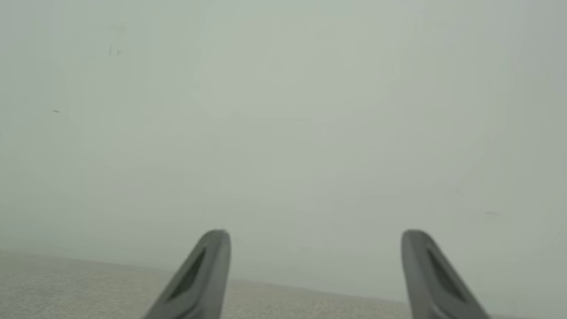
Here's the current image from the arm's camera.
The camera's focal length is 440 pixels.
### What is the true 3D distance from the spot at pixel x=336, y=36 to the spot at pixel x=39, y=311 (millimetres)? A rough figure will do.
459 mm

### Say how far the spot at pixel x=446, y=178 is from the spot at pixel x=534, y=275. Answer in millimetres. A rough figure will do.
194 mm

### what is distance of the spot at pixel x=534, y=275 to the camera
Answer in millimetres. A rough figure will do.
571 mm

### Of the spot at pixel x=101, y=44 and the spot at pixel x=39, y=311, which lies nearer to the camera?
The spot at pixel x=39, y=311

